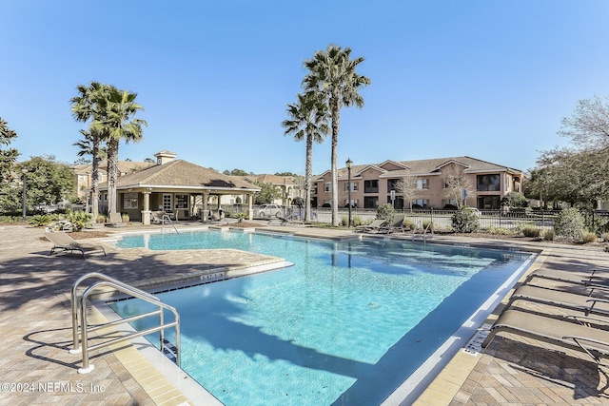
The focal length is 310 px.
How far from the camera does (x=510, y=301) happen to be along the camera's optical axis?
4.81 meters

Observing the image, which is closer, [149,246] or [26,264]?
[26,264]

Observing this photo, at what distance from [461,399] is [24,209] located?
3278 centimetres

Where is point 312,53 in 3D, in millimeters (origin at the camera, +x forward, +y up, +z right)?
(21688, 10313, 558)

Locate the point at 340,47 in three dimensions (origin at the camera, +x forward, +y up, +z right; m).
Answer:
(21.31, 10.59, 2.42)

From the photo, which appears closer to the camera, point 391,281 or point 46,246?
point 391,281

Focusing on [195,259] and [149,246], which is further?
[149,246]

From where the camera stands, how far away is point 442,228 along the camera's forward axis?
18.8 m

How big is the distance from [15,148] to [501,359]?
31273 mm

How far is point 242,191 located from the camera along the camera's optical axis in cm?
2764

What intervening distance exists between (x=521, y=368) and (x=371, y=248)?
10880mm

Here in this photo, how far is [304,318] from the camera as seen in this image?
6.27m

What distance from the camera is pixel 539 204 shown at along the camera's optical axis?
51.9 metres

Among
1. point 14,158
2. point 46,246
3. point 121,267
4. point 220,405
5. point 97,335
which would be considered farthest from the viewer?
point 14,158

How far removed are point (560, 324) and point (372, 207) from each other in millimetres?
46830

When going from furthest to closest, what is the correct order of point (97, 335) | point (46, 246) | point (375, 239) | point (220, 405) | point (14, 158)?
point (14, 158), point (375, 239), point (46, 246), point (97, 335), point (220, 405)

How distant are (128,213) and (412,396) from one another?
30817 mm

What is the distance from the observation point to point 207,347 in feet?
16.4

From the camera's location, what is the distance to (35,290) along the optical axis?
6.52m

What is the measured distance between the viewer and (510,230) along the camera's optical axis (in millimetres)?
17000

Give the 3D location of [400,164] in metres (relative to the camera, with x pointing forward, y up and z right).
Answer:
(49.03, 5.94, 14.92)

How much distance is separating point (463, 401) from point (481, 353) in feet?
4.05

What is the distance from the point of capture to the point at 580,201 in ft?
95.7
